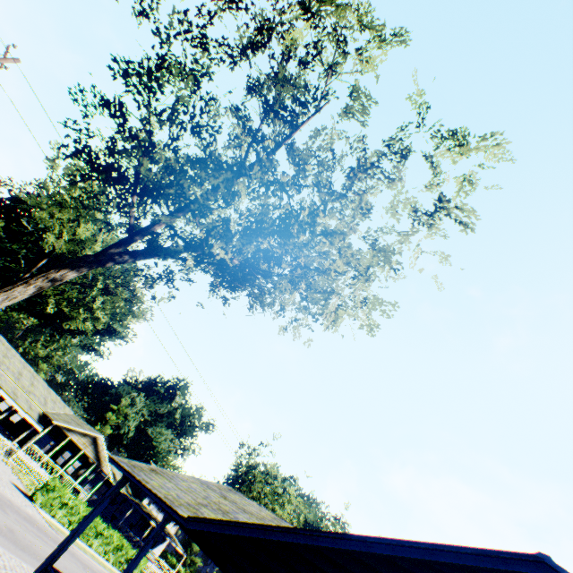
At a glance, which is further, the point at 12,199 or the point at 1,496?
the point at 12,199

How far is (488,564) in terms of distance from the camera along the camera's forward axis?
4.39m

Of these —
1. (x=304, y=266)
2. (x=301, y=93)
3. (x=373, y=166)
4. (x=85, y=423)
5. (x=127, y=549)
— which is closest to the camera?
(x=301, y=93)

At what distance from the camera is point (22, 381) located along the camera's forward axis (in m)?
33.9

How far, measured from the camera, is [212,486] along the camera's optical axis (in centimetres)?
1131

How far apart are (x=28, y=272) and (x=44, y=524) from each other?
20583mm

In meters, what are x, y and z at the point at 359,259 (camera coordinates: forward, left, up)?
(11.45, -2.92, 1.09)

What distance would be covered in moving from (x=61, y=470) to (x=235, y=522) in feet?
129

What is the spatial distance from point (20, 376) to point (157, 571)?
117 feet

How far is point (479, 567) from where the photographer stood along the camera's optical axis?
441cm

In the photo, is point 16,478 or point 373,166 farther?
point 16,478

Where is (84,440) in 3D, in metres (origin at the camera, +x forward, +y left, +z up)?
(34.28, 24.16, -18.48)

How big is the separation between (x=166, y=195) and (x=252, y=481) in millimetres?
52502

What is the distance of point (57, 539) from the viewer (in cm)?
2042

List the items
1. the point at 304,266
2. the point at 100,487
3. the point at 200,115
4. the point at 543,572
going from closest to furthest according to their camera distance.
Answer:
the point at 543,572, the point at 200,115, the point at 304,266, the point at 100,487

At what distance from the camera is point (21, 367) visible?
35.7 metres

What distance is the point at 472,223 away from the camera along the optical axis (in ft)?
31.4

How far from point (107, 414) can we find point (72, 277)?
205 feet

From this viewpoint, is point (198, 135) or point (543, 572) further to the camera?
point (198, 135)

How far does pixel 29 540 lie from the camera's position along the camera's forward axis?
16.0 m

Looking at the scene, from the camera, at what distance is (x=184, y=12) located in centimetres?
627

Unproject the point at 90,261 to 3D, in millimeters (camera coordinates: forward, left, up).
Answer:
(8477, 5788, 728)

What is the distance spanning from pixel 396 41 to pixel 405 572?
14.7 meters
